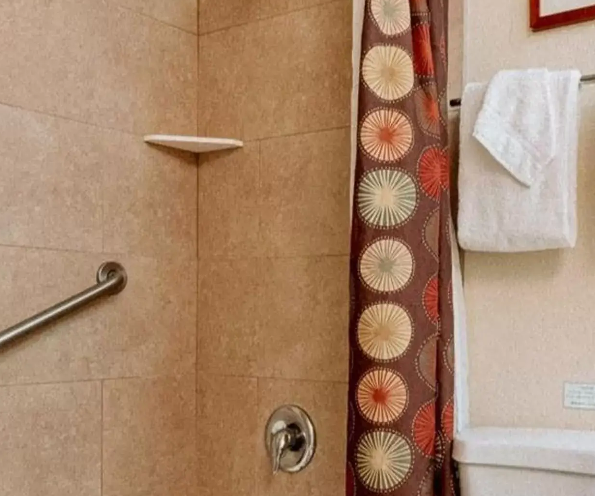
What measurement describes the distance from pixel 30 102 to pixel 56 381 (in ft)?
2.01

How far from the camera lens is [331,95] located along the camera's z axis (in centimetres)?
206

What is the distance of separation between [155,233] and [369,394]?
0.77 m

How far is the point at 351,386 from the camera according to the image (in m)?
1.70

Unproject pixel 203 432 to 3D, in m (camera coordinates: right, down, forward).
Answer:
(-0.25, 0.49, 2.22)

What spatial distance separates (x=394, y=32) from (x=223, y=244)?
0.75 metres

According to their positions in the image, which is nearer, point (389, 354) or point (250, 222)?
point (389, 354)

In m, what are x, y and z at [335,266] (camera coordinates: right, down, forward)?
(0.09, 0.05, 2.02)

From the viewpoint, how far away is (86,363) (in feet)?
6.39

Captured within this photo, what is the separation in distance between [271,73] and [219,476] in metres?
1.04

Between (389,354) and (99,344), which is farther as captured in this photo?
(99,344)

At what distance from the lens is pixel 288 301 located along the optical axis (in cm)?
209

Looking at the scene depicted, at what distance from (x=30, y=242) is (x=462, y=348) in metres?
0.95

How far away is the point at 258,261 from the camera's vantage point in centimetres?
215

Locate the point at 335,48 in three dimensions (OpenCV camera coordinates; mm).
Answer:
(87, -466, 2067)

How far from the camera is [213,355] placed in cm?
222

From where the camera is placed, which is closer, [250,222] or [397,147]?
[397,147]

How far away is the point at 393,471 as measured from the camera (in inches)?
63.7

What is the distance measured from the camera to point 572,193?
170 cm

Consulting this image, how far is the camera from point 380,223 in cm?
169

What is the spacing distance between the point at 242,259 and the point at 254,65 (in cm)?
49
